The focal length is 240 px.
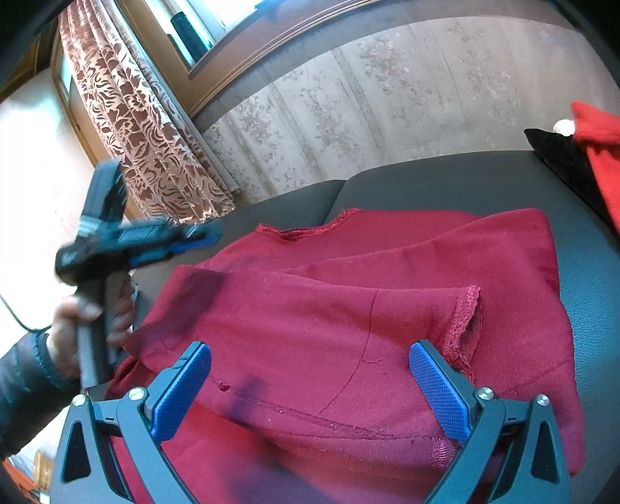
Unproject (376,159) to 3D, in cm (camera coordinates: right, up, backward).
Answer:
(13.9, 23.9, -46.7)

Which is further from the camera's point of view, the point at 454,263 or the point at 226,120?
the point at 226,120

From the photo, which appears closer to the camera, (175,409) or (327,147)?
(175,409)

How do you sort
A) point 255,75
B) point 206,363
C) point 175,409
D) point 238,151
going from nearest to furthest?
point 175,409, point 206,363, point 255,75, point 238,151

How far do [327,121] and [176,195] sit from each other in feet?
1.565

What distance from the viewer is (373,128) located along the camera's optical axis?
0.416m

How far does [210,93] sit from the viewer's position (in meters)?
0.463

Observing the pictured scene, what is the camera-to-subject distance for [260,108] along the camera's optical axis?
0.469m

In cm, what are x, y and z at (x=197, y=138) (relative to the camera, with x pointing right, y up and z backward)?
(-31.0, 35.7, -52.3)

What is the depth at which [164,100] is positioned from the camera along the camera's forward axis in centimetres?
41.7

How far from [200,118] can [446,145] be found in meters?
0.636

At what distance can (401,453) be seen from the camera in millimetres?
80

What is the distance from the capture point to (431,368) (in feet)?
0.289

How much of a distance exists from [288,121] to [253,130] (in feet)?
0.353

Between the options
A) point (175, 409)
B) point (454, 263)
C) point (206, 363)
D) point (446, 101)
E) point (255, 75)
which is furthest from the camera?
point (255, 75)

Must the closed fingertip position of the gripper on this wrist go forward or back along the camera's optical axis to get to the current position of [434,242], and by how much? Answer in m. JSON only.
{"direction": "forward", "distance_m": 0.040}

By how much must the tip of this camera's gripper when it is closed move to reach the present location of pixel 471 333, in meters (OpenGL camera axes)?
(0.090, 0.000, 0.018)

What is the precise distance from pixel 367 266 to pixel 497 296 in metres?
0.102

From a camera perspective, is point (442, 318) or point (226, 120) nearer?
point (442, 318)

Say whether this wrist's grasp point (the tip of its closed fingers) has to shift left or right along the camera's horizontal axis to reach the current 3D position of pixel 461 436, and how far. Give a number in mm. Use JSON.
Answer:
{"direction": "right", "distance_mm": 49}

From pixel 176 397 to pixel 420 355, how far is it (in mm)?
108

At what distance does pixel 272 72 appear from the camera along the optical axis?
0.388m

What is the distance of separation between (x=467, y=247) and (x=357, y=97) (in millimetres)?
396

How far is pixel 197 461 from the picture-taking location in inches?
4.71

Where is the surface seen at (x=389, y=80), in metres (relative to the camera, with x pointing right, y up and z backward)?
(0.143, 0.353, -0.325)

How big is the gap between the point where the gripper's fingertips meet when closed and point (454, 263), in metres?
0.113

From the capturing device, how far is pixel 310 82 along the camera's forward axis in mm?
385
